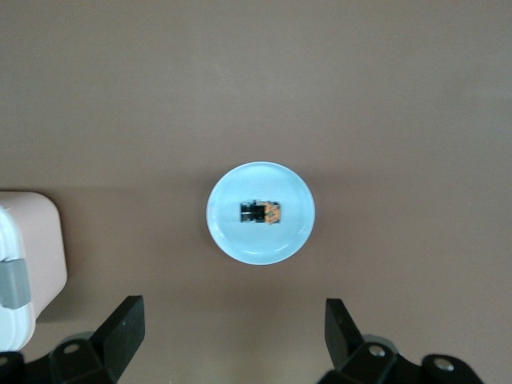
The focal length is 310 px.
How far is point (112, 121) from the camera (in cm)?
51.2
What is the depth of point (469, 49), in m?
0.505
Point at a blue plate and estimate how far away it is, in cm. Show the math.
Position in the image: (253, 243)
Endpoints: (206, 213), (314, 213)
Span in pixels = 314 - 206 = 108 px
True span ≈ 18.6 cm
Distance from the camera = focal length * true span / span in pixels = 310 * 18.6 / 108 = 53.4 cm
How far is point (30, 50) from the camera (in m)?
0.485
